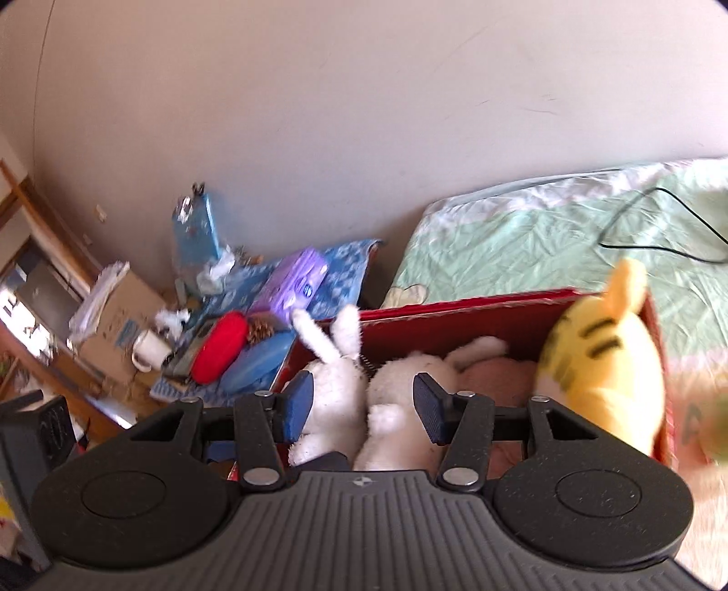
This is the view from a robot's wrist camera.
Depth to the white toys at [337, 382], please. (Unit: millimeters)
Maybe 250 millimeters.
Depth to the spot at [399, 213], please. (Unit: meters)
Somewhere near 0.672 meters.
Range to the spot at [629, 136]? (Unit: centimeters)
Approximately 36.2 centimeters.
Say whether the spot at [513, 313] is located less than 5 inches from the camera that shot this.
No.
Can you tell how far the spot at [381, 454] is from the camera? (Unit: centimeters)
Its depth is about 18.9 centimeters.
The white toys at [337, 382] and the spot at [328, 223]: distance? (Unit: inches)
About 22.4 inches, straight-line.
